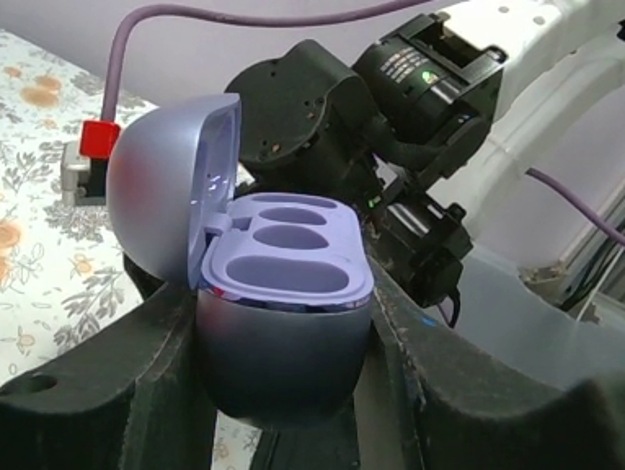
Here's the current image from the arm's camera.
(1) How distant is the spot at x=283, y=70 from the spot at x=410, y=82? Use m. Answer in a sentence.
Solution: The distance is about 0.084 m.
(2) From where this photo was taken, how far away is the spot at x=268, y=439? Use m. Tell me briefly.
Solution: Around 0.448 m.
(3) Is the spot at x=283, y=70 or is the spot at x=95, y=79 the farther one from the camera? Tell me briefly.
Solution: Looks like the spot at x=95, y=79.
(4) Of the spot at x=410, y=82 and the spot at x=242, y=234, which is a longer way from the camera? Answer in a sentence.
Solution: That would be the spot at x=410, y=82.
(5) Guess how far the spot at x=103, y=196 is from the lens. Use m. Tell me briefly.
Solution: Depth: 0.326 m.
